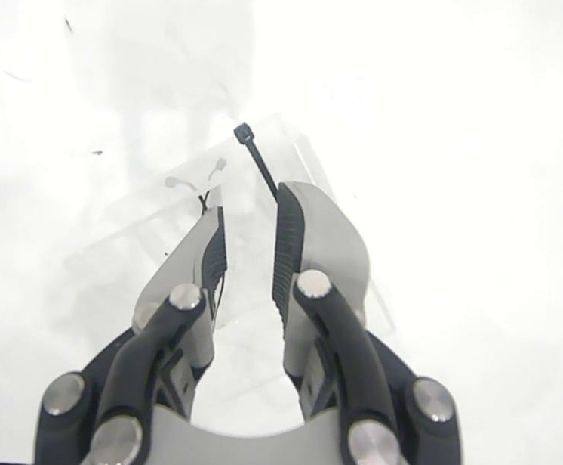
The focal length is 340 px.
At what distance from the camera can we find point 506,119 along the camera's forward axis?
0.154 metres

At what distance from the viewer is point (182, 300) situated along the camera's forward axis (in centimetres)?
8.1

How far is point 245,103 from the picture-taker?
0.133 metres

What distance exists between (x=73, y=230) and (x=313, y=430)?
13.8 cm

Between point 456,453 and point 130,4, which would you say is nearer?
point 456,453

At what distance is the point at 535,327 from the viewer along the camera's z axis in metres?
0.222

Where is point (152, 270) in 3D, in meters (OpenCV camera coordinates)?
(-0.066, 0.018, 0.164)

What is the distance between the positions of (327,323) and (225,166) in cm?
9.2

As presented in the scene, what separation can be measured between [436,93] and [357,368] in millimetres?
124

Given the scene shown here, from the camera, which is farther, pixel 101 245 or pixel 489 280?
pixel 489 280

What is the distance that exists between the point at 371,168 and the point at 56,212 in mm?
145

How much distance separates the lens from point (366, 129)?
146 millimetres

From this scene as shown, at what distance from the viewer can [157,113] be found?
0.129 m

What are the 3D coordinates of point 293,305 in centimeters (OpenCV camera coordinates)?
(0.2, 1.6, 7.9)

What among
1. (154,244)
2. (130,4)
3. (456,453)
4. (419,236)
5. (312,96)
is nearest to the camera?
(456,453)

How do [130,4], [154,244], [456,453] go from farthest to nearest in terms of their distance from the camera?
[154,244]
[130,4]
[456,453]

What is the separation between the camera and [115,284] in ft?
0.543

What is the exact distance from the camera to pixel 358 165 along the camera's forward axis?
15.4 cm

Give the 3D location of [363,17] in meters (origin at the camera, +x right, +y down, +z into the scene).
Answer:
(0.030, -0.082, 0.125)

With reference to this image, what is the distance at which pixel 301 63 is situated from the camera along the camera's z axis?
0.129 m

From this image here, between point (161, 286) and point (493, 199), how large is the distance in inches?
6.39

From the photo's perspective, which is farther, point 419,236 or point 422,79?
point 419,236

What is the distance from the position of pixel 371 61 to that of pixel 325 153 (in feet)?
0.133
